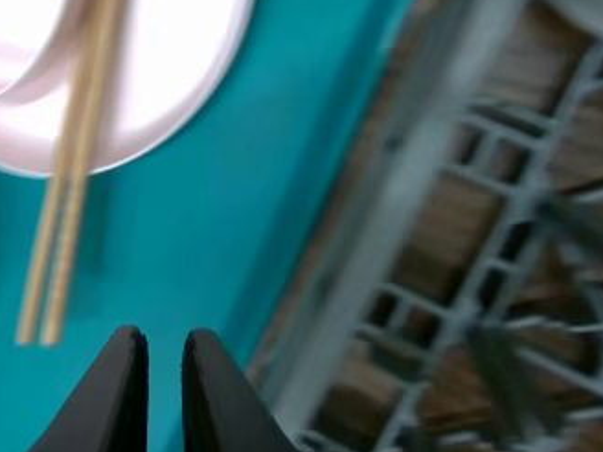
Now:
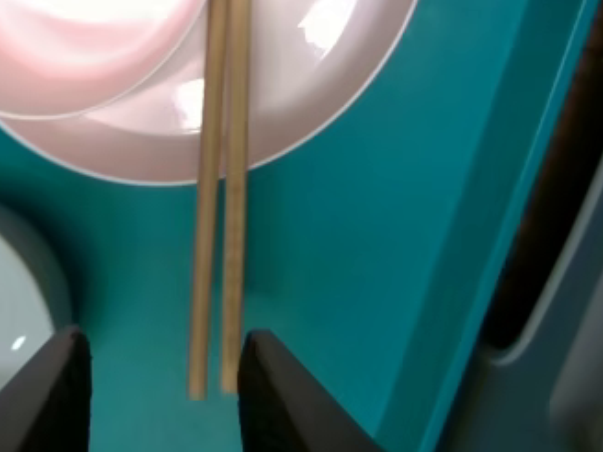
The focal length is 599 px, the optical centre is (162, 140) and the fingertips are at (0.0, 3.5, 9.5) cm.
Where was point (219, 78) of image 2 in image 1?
[78, 99]
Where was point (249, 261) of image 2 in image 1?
[84, 245]
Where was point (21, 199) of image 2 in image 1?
out of view
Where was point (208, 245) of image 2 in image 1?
[49, 227]
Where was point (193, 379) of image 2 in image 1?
[23, 328]
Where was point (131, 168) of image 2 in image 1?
[16, 159]
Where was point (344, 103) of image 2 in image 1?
[167, 131]
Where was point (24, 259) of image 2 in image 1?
out of view
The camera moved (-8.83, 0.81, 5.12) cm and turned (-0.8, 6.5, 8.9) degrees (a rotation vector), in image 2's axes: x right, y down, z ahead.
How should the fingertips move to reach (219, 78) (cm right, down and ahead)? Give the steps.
In image 1: (78, 99)
Lens distortion: small
With the camera's turn undone = (78, 99) rotated by (0.8, -6.5, -8.9) degrees = (1, 109)
Disparity in x = 1 - 219 = -218 px
Pixels from centre = 1 - 162 = -161 px
Depth = (focal length * move right - pixels from centre * move ahead) / disparity = (599 * (-8.83) - (-161) * 5.12) / (-218) = (-5289.17 - (-824.32)) / (-218) = -4464.85 / (-218) = 20.5 cm
Right of the camera = (x - centre x) * depth / focal length = (219 - 162) * 20.5 / 599 = 2.0 cm
Down from the camera = (y - centre y) * depth / focal length = (78 - 140) * 20.5 / 599 = -2.1 cm
From the fingertips = (right, down, depth) - fingertips = (2.0, -2.1, 20.5) - (0.0, 3.5, 9.5) = (2.0, -5.6, 11.0) cm
Between the fingers? no
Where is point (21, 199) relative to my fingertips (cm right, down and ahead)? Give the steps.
In image 1: out of view, so can't triangulate
Estimated depth ≈ 25.1 cm
Right of the camera = (x - centre x) * depth / focal length = (21 - 162) * 25.1 / 599 = -5.9 cm
Down from the camera = (y - centre y) * depth / focal length = (199 - 140) * 25.1 / 599 = 2.5 cm
From the fingertips = (right, down, depth) - fingertips = (-5.9, 2.5, 25.1) - (0.0, 3.5, 9.5) = (-5.9, -1.0, 15.6) cm
Between the fingers? no
